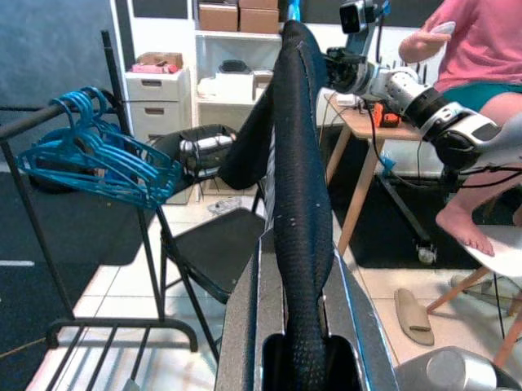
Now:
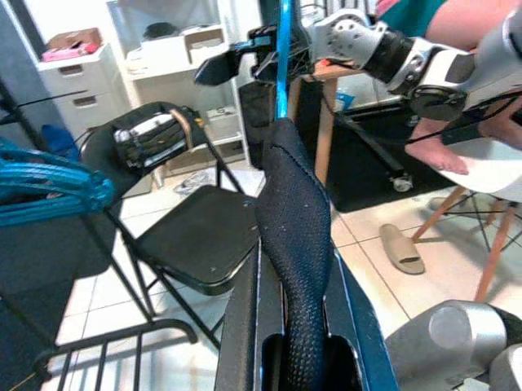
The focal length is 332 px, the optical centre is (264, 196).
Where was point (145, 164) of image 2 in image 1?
[198, 174]
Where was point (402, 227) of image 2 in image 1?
[418, 296]
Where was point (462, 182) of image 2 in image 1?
[485, 261]
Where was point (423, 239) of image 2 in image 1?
[438, 312]
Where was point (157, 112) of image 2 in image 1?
[219, 132]
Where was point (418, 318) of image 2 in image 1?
[418, 358]
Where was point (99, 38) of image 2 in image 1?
[181, 62]
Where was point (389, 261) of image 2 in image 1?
[399, 325]
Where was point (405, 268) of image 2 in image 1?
[414, 336]
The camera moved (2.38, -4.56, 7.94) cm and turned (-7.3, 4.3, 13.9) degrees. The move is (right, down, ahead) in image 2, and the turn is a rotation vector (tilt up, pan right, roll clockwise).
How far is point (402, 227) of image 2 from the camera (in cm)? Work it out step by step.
Match in image 1: (418, 296)
Lens distortion: small
With the camera's turn undone = (418, 296) rotated by (7.3, -4.3, -13.9) degrees = (399, 215)
Shift in y = 215 − 227 = -12 px
Pixels from centre = 215 − 196 = 19 px
Depth = (focal length × move down − pixels from centre × move ahead) ÷ shift = (332 × (-4.56) − 19 × 7.94) ÷ (-12) = (-1513.92 − 150.86) ÷ (-12) = -1664.78 ÷ (-12) = 138.7 cm
